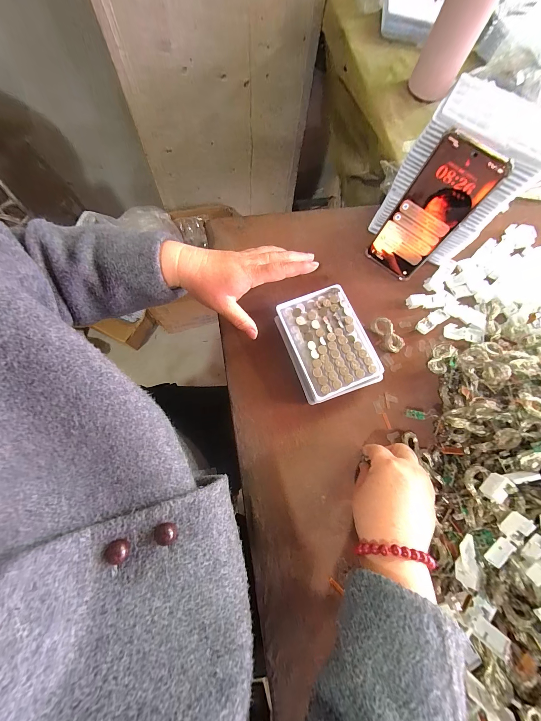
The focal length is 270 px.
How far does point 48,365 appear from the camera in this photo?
0.17m

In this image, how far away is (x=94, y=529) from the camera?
0.18m

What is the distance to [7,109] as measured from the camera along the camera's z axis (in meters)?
0.79

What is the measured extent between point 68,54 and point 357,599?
122.2 cm

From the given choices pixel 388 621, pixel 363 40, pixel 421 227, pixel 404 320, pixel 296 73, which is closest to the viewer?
pixel 388 621

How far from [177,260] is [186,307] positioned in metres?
0.72

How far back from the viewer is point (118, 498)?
18.9 cm

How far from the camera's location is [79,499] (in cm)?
18.2

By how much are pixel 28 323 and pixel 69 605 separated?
17.0cm

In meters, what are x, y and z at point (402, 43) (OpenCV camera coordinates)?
(0.268, -0.646, 0.549)

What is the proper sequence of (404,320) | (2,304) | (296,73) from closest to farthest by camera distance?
(2,304) → (404,320) → (296,73)

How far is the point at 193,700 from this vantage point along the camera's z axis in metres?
0.16

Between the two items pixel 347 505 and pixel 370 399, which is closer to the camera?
pixel 347 505

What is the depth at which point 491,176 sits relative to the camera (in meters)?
0.29

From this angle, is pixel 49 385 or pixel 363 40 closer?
pixel 49 385

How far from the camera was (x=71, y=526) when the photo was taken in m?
0.18

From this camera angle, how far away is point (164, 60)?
600 mm

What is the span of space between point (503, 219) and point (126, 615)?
72.1 cm

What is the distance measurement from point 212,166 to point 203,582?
101.4cm

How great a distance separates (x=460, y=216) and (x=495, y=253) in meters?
0.18

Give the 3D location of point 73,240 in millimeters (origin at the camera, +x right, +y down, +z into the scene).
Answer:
(-207, -127, 285)

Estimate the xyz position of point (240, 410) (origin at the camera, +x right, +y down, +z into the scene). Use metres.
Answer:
(-0.039, 0.064, 0.345)
